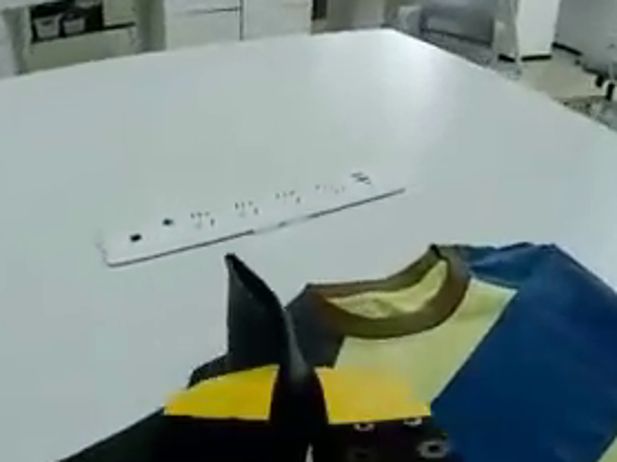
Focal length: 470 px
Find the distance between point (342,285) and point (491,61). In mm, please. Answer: Straight line: 2527 millimeters.
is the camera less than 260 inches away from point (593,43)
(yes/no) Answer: yes
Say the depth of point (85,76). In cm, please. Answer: Roughly 71.6 centimeters.
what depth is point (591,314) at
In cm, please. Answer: Point (591,314) sits about 31.7 centimeters away.
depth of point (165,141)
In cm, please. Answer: Its depth is about 52.9 centimeters.
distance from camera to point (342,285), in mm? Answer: 349 millimeters from the camera.
